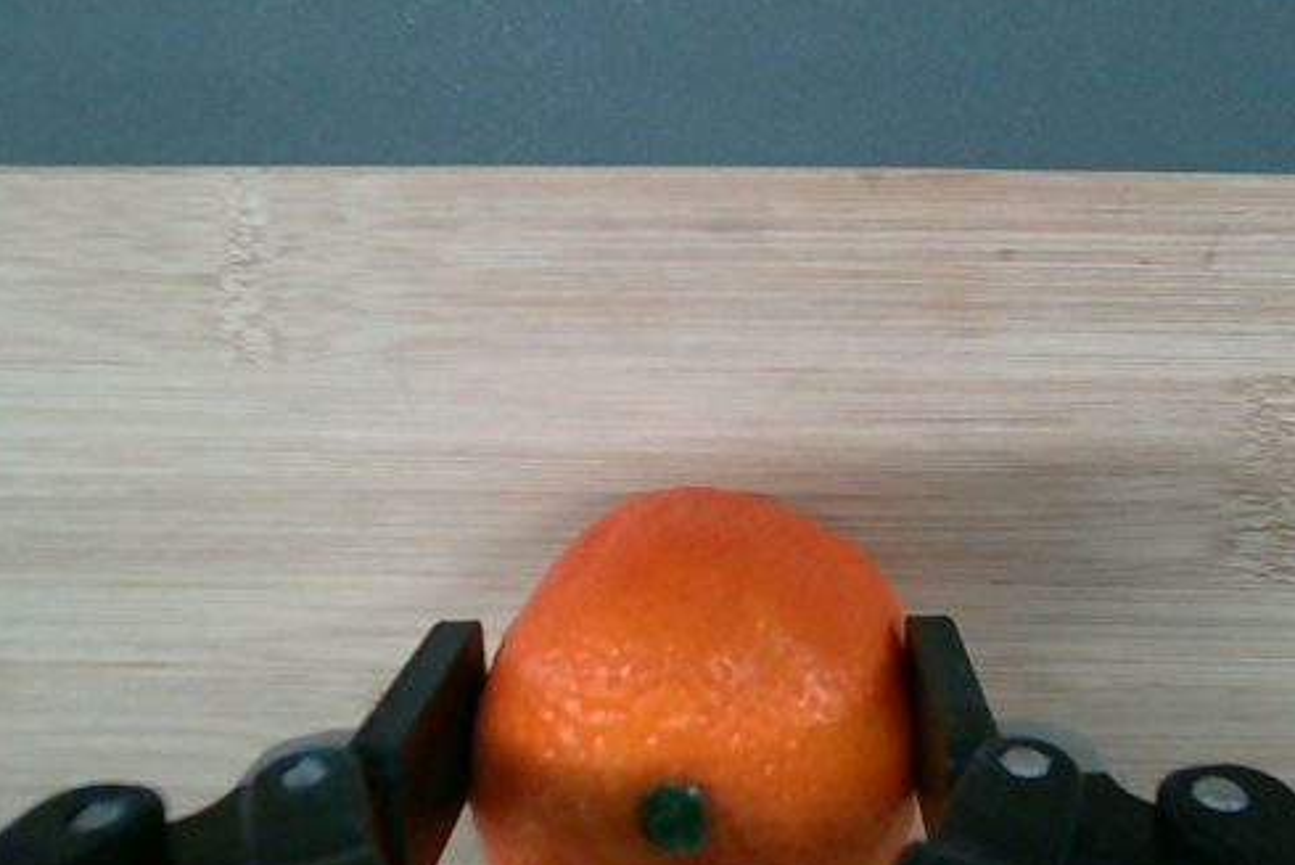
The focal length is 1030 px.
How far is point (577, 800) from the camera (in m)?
0.13
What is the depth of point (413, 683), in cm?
13.6
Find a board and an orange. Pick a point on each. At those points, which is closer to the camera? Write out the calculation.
Board: at (1224, 448), depth ≈ 18.2 cm
Orange: at (691, 744), depth ≈ 13.1 cm
Comparison: 13.1 < 18.2
Answer: orange
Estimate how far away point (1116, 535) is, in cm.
18.4
